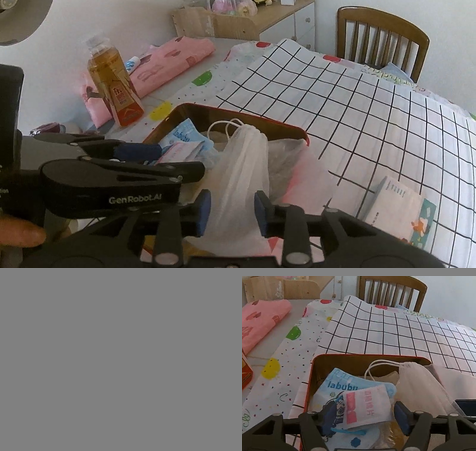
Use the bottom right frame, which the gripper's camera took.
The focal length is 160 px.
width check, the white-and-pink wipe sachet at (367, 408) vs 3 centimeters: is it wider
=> Yes
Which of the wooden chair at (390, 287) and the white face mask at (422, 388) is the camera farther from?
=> The wooden chair
